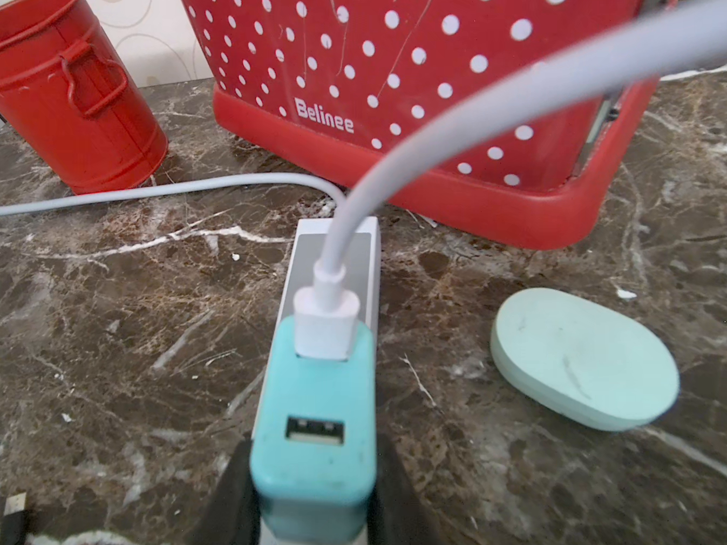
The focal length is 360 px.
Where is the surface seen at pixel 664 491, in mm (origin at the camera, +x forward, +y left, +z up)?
(149, -105, -72)

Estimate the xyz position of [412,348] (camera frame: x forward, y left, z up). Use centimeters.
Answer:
(18.4, -2.2, -3.4)

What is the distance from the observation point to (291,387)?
0.270 feet

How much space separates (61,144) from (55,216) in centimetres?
6.8

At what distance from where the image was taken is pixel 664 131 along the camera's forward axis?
243 millimetres

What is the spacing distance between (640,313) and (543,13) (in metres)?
0.13

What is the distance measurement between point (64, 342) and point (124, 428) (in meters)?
0.08

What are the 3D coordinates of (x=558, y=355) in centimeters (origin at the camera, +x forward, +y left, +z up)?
(15.0, -7.2, -2.9)

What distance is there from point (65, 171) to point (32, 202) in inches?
2.84

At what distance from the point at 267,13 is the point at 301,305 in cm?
16.7

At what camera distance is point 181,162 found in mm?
286

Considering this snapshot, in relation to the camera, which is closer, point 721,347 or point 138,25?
point 721,347

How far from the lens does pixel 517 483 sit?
0.500ft

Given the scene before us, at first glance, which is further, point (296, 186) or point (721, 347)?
point (296, 186)

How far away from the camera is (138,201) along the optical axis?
10.42 inches

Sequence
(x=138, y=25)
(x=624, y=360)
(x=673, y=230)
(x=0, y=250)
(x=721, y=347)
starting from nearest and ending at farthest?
(x=624, y=360)
(x=721, y=347)
(x=673, y=230)
(x=0, y=250)
(x=138, y=25)

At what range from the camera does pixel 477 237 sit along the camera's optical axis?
0.21 m

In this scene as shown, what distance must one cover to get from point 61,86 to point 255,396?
22.5 cm

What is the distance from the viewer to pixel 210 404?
176 mm

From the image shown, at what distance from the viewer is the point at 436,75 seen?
0.15m

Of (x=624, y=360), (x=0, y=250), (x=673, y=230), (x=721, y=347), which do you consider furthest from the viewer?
(x=0, y=250)

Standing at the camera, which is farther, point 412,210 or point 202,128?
point 202,128

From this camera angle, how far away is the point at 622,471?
0.15 m
